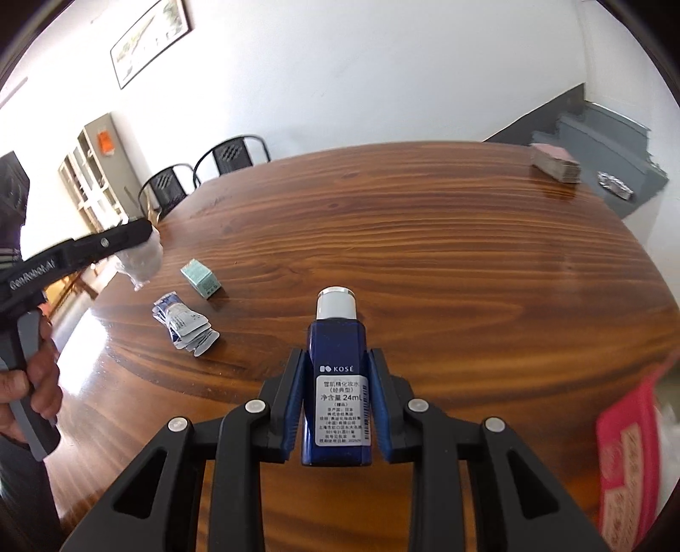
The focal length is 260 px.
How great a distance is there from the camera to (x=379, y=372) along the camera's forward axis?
9.4 cm

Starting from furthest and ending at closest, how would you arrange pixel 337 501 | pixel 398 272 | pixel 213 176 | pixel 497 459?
1. pixel 213 176
2. pixel 398 272
3. pixel 337 501
4. pixel 497 459

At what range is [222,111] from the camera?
61.04 inches

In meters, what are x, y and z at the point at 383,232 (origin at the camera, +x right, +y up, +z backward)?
(0.055, 0.064, -0.286)

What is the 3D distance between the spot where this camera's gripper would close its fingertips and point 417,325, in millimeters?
90

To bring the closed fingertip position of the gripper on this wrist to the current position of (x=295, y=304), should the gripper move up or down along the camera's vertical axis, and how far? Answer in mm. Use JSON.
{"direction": "up", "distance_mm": 24}

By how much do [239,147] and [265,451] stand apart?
1958 mm

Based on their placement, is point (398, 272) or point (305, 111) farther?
point (305, 111)

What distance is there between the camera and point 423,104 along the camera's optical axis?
49.85 inches

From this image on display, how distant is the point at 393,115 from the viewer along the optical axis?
1379 mm

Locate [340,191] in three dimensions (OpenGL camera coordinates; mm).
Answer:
(8, 153, -386)

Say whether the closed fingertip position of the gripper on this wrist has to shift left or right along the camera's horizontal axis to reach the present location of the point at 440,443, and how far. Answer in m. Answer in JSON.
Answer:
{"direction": "right", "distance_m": 0.027}

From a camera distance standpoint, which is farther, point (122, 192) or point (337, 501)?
point (122, 192)

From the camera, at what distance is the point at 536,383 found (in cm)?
13.4

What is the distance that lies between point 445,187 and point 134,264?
38.5 centimetres

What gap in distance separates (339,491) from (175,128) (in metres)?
2.65

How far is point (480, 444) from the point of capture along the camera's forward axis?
0.06 m

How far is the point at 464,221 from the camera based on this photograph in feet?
0.90

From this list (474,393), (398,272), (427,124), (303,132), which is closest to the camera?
(474,393)

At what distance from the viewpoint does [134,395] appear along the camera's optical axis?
196mm

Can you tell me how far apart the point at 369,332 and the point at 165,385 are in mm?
197

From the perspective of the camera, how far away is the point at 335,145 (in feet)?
5.36

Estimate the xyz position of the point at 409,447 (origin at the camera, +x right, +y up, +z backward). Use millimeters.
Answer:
(20, -43, -60)

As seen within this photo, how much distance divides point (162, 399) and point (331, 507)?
0.18 metres

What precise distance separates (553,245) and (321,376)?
290 mm

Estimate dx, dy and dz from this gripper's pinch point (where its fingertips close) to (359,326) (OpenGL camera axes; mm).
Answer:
(10, 20, 13)
